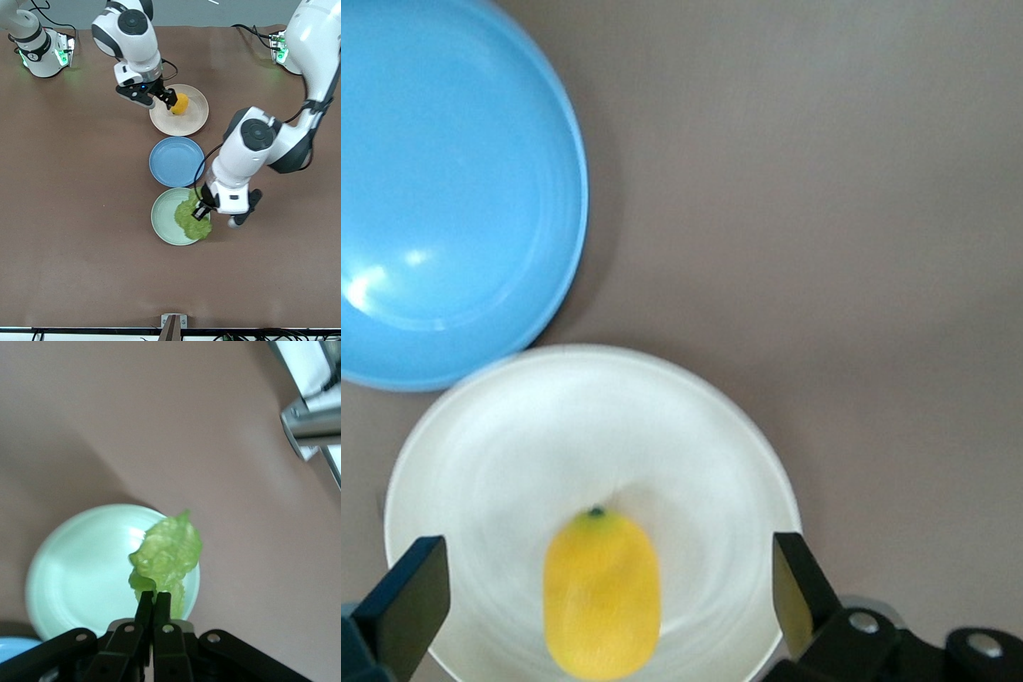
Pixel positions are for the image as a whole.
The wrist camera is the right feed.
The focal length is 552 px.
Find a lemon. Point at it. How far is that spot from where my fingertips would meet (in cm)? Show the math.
Where the fingertips would meet: pixel (611, 543), depth ~ 16.4 cm
Lemon: pixel (602, 595), depth ~ 25.2 cm
Ahead = object depth - fingertip depth = 25.2 - 16.4 = 8.8 cm
Right of the fingertips ~ -1.0 cm
Down from the fingertips ~ 5.7 cm
Straight-line distance = sqrt(ahead**2 + right**2 + down**2) = sqrt(8.8**2 + (-1.0)**2 + 5.7**2) = 10.5 cm
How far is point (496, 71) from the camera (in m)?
0.267
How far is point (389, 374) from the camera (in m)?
0.293
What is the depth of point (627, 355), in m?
0.279
